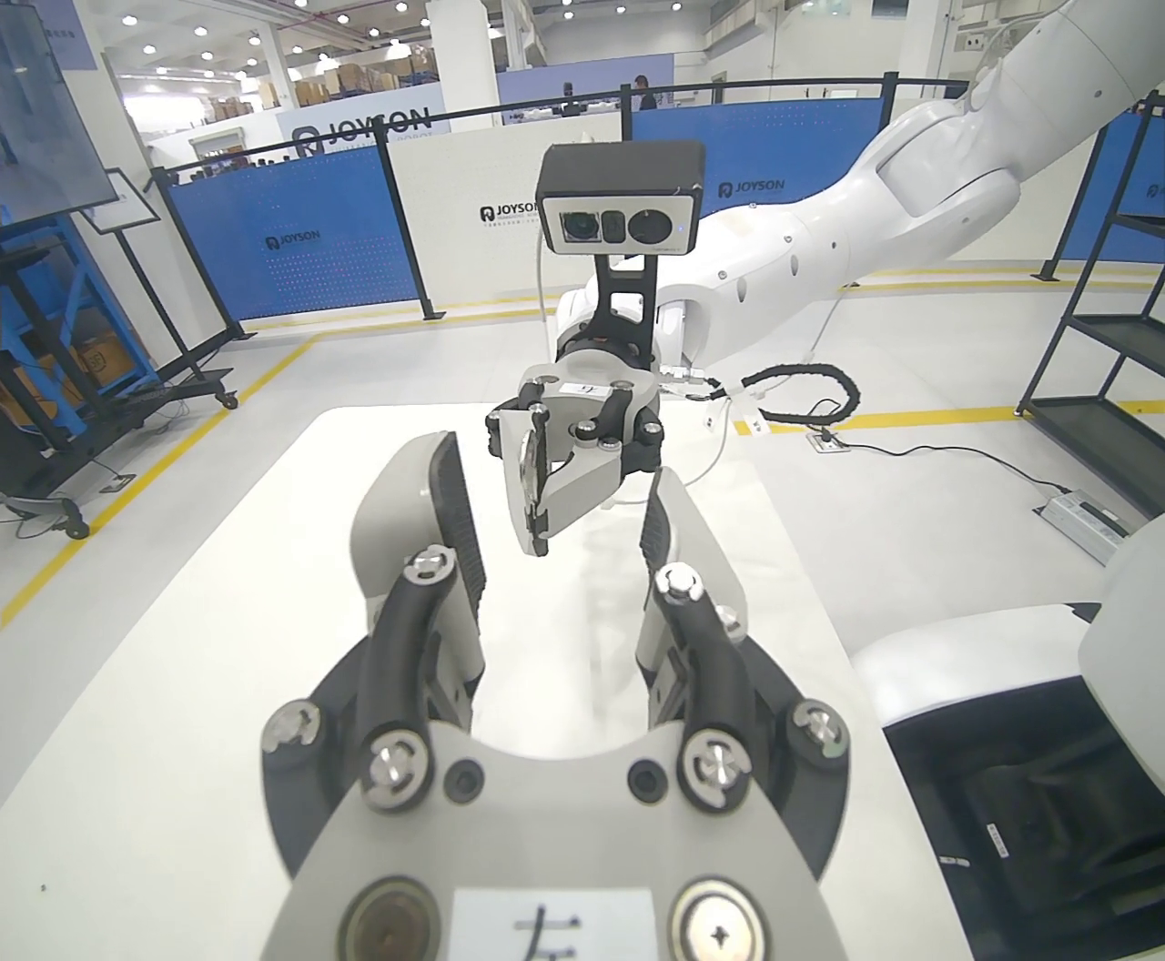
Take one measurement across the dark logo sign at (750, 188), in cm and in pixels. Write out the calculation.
Real size ≈ 41.0 cm
Edge pixels: (718, 190), (783, 186)
Size in the image = √((783 - 718)² + (190 - 186)²) = 65 px
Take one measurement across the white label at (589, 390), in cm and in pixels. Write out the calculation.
Real size ≈ 2.6 cm
Edge pixels: (559, 387), (609, 393)
Size in the image = √((609 - 559)² + (393 - 387)²) = 50 px
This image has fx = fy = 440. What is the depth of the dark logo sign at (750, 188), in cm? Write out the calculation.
Depth = focal length × real size / size in the image = 440 × 41.0 / 65 = 277.5 cm
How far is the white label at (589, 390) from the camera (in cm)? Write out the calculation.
Depth = focal length × real size / size in the image = 440 × 2.6 / 50 = 22.9 cm
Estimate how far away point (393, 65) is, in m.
3.313
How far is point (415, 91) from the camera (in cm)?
291.7
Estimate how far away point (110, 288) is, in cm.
229.7
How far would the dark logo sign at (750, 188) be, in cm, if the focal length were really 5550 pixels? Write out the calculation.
Depth = focal length × real size / size in the image = 5550 × 41.0 / 65 = 3500.8 cm
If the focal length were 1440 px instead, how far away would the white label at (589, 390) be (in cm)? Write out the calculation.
Depth = focal length × real size / size in the image = 1440 × 2.6 / 50 = 74.9 cm
